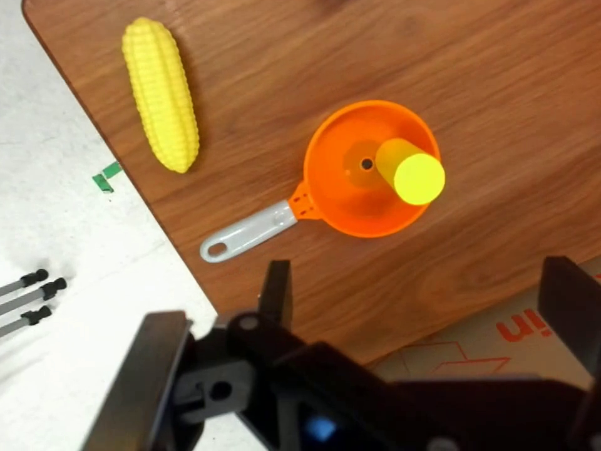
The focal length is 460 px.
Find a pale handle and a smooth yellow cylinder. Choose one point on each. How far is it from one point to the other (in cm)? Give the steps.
Pale handle: pixel (242, 235), depth ≈ 29.6 cm
Smooth yellow cylinder: pixel (409, 168), depth ≈ 25.6 cm
Offset in the image plane ≈ 10.8 cm
Depth offset = 29.6 - 25.6 = 4.0 cm
Distance = √(offset in the image plane² + depth offset²) = √(10.8² + 4.0²) = 11.5 cm
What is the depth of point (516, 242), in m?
0.348
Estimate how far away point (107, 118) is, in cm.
29.7
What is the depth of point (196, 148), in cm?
29.6
